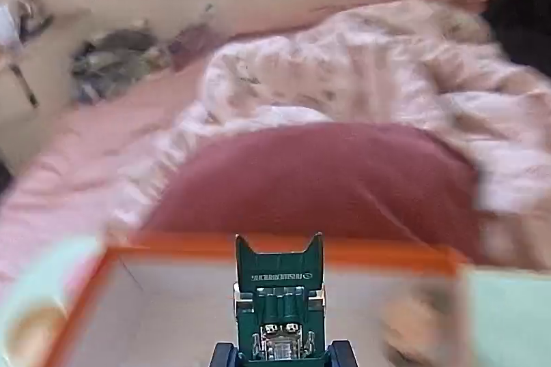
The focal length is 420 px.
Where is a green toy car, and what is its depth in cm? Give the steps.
Pixel: (280, 363)
Edge pixels: (240, 359), (327, 356)
Size in pixels = sqrt((327 - 240)^2 + (359 - 356)^2) = 87 px
Real size ≈ 2.3 cm
Depth = focal length * real size / size in pixels = 420 * 2.3 / 87 = 11.1 cm
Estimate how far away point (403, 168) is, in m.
0.331
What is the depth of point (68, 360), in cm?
24.5
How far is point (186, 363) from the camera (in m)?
0.282
